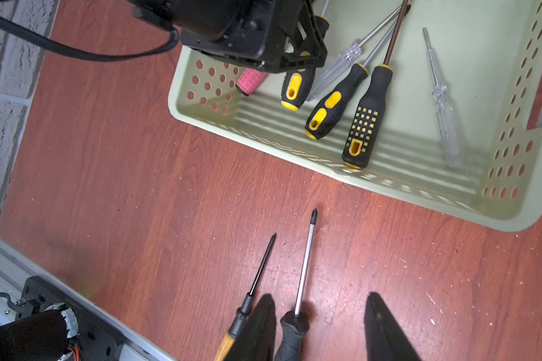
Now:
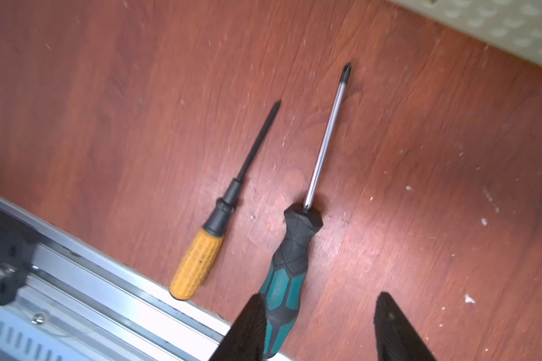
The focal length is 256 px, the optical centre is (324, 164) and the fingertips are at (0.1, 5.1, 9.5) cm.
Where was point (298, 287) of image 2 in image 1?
out of view
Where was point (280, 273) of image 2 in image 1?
out of view
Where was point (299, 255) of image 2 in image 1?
[291, 354]
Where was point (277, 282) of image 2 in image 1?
out of view
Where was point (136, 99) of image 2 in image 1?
[186, 238]
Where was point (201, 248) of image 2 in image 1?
[226, 349]
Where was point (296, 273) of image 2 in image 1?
out of view
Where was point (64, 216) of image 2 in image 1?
[141, 323]
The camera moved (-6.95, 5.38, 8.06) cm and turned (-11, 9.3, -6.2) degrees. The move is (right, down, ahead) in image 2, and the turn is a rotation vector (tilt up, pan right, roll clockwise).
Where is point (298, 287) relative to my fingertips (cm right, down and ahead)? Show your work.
Match in image 1: out of view, so can't triangulate
Depth ≈ 17.9 cm
Right of the camera ≈ -1.9 cm
Down from the camera ≈ 8.0 cm
Offset = (right, down, depth) - fingertips = (-1.9, 8.0, 17.9) - (0.1, 5.1, 9.5) = (-2.0, 2.9, 8.4) cm
Would the fingertips close on that exact spot? no
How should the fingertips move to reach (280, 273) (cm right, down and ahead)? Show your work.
Match in image 1: out of view, so can't triangulate
Depth ≈ 17.6 cm
Right of the camera ≈ -3.0 cm
Down from the camera ≈ 7.0 cm
Offset = (right, down, depth) - fingertips = (-3.0, 7.0, 17.6) - (0.1, 5.1, 9.5) = (-3.1, 1.9, 8.1) cm
Would the fingertips close on that exact spot? no
